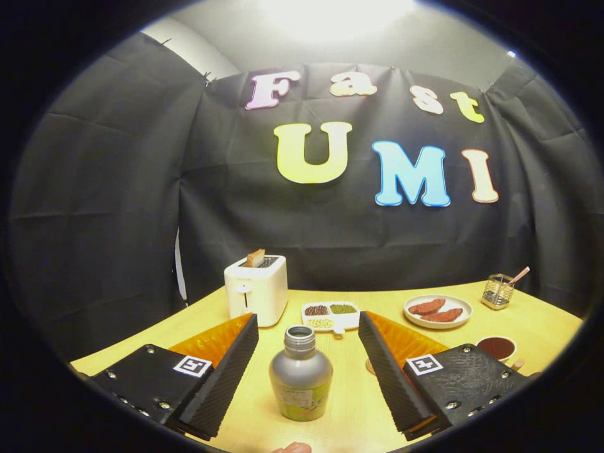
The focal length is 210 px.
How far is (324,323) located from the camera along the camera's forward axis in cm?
41.5

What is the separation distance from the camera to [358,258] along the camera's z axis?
2.357 feet

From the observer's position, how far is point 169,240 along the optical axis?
763 mm

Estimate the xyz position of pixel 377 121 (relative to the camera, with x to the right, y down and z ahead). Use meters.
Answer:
(0.313, -0.522, 0.732)

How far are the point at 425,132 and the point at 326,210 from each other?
614 mm

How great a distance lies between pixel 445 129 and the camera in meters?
0.688

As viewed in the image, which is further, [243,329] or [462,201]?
[462,201]

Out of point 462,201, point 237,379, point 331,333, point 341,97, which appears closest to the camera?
point 237,379

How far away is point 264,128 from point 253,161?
188mm

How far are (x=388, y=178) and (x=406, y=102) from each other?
500 mm

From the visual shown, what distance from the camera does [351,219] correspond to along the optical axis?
72.8cm

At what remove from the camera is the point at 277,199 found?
76.6 centimetres

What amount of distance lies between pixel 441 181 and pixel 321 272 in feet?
2.129

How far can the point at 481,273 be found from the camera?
641 mm

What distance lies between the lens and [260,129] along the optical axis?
78.9cm

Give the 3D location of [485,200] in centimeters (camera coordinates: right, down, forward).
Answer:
(82.9, -15.0, 65.2)

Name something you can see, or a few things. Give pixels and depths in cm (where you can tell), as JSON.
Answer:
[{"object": "pale wooden table", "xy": [537, 321]}, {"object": "plate", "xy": [438, 311], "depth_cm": 41.1}, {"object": "small grey bottle", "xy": [301, 380]}, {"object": "white toaster", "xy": [255, 289], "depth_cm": 40.2}, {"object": "cup", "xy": [497, 348]}, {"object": "small wire holder", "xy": [497, 290]}]
